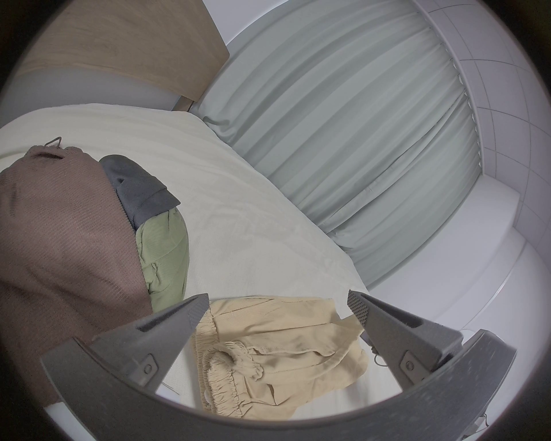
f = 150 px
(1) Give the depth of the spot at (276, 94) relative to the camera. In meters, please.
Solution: The camera is 0.789 meters from the spot at (276, 94).
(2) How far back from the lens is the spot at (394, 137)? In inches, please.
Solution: 36.2 inches from the camera.
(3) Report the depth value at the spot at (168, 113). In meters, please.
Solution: Around 0.499 meters.
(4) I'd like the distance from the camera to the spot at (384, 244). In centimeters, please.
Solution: I'd estimate 145.9 centimeters.
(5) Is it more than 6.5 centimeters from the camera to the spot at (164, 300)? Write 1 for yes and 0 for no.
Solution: 1
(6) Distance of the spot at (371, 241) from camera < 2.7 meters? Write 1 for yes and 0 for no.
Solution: 1
